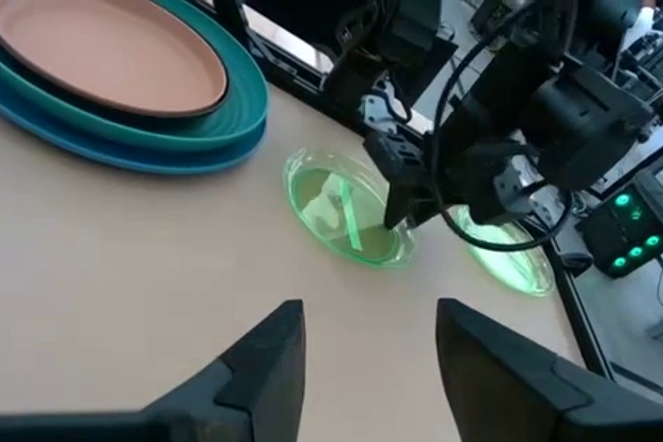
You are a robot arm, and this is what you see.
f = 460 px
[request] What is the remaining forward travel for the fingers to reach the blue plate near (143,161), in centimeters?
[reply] Approximately 23.8 cm.
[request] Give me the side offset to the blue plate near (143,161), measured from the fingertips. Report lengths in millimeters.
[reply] From here, 142 mm left.
